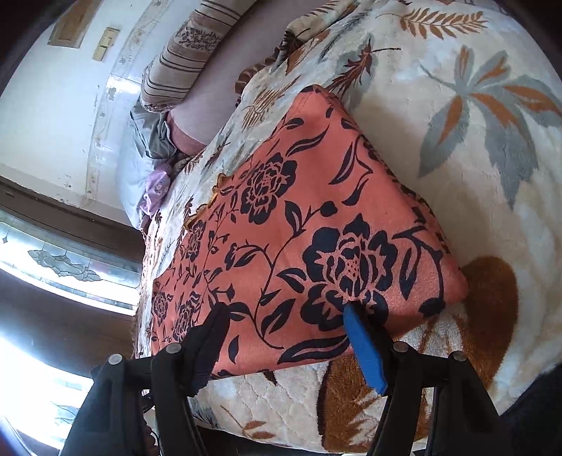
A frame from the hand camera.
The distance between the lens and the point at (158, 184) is 65.5cm.
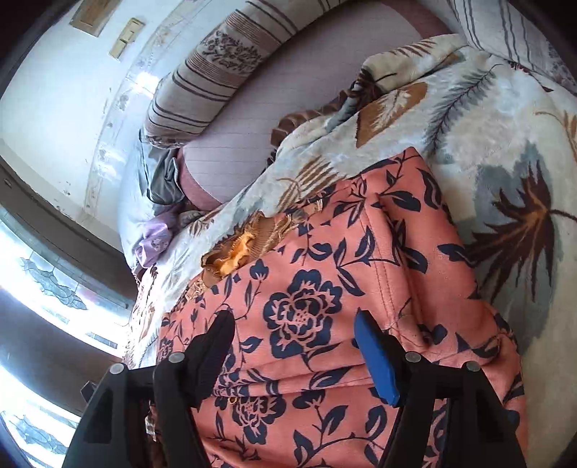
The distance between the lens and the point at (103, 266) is 92.1cm.
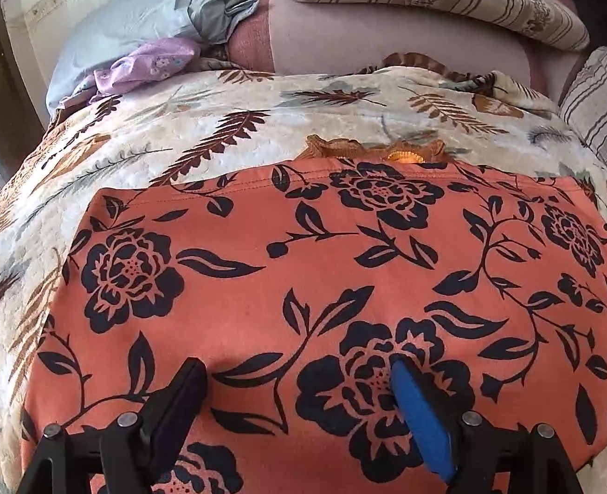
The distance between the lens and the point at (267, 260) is 14.6cm.
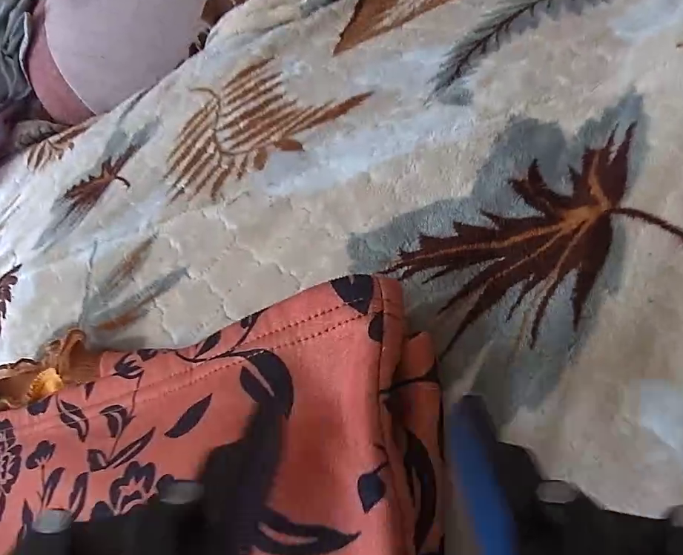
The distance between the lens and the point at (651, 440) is 11.1cm.
